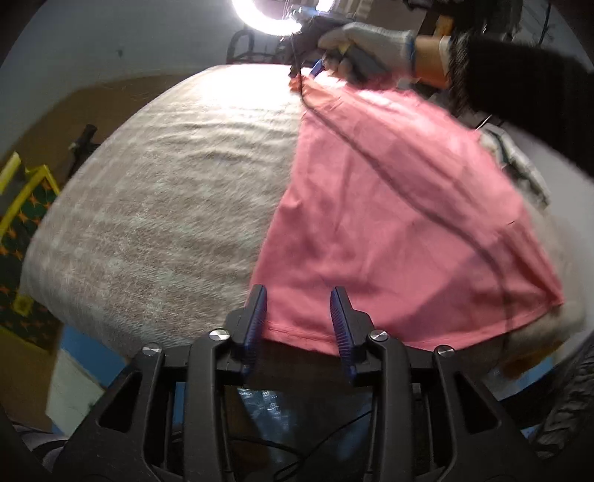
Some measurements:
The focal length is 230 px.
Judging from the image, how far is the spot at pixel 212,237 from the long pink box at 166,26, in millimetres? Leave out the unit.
Not in frame

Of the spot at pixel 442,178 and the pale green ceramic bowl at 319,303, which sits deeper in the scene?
Not found

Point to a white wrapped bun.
Not in the image

Locate a pink T-shirt and estimate the distance from the camera (millimetres).
389,221, 163 millimeters

